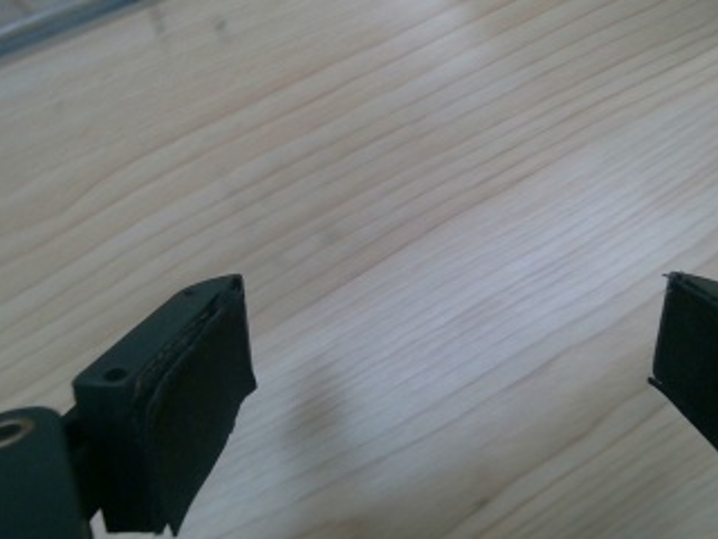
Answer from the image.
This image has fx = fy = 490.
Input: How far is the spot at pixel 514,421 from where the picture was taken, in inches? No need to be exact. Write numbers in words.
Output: five inches
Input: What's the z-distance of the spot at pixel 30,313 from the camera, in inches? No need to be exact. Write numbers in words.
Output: six inches
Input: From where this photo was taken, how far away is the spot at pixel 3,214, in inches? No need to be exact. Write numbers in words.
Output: six inches
